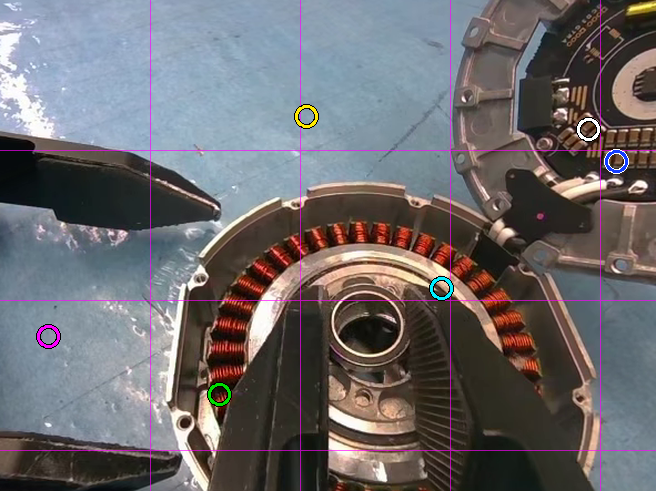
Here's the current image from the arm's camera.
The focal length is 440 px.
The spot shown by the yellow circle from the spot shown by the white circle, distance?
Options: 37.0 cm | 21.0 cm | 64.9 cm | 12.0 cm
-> 12.0 cm
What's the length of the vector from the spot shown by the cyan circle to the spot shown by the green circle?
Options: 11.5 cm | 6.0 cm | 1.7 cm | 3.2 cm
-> 6.0 cm
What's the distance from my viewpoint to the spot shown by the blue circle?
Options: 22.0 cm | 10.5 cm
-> 10.5 cm
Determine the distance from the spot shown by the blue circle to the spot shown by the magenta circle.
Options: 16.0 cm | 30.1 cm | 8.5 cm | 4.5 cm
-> 16.0 cm
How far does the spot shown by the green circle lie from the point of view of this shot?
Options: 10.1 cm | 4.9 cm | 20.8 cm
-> 10.1 cm
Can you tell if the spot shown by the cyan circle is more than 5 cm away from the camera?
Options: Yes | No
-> Yes
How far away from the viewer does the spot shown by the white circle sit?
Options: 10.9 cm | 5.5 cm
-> 10.9 cm
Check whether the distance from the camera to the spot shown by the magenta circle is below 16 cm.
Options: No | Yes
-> Yes
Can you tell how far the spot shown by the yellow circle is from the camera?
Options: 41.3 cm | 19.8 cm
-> 19.8 cm
